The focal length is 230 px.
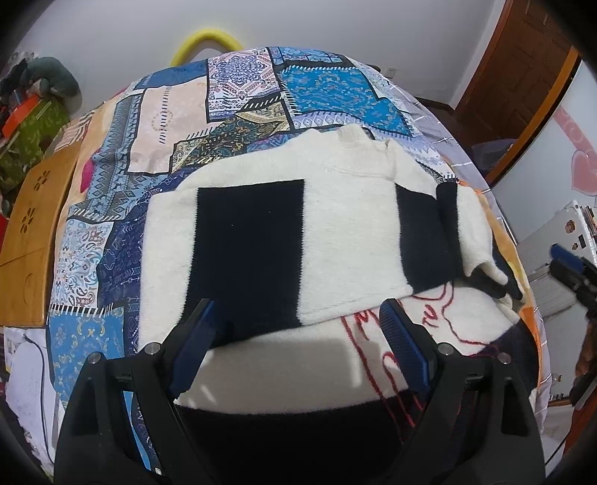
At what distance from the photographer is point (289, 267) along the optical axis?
6.96 inches

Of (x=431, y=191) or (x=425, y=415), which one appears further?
(x=431, y=191)

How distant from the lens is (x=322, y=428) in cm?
10.5

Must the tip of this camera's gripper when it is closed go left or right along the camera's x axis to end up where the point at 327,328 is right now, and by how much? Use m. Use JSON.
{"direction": "right", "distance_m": 0.021}

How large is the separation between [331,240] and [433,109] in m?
2.200

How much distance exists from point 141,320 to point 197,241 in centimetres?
8.7

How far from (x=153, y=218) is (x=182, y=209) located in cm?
3.2

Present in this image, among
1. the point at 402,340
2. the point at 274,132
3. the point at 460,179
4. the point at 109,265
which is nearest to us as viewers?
the point at 402,340

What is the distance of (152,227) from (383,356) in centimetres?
22.5

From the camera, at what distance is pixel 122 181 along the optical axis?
310 millimetres

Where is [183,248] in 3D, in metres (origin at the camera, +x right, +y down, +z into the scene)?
(-0.102, 0.007, 0.185)

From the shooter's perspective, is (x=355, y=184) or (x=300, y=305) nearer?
(x=300, y=305)

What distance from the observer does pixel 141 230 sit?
0.215 meters

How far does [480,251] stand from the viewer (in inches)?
7.42

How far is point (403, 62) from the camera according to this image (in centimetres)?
119.3

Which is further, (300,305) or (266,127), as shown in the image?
(266,127)

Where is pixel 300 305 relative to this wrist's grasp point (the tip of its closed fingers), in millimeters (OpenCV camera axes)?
(1, 12, 32)

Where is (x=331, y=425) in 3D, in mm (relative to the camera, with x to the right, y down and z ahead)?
(20, 113, 106)

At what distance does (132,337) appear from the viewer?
15.7 cm

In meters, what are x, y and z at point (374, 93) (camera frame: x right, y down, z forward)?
(0.176, -0.344, 0.436)

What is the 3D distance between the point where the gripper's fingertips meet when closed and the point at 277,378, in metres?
0.058

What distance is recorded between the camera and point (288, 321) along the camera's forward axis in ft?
0.512

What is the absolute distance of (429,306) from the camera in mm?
177

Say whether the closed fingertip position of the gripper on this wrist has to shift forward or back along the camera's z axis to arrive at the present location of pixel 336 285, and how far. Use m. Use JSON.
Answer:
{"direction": "forward", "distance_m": 0.042}

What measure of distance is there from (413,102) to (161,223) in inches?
26.71

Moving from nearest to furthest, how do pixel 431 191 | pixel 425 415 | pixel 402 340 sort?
pixel 425 415 < pixel 402 340 < pixel 431 191

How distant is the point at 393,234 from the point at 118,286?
29.4 cm
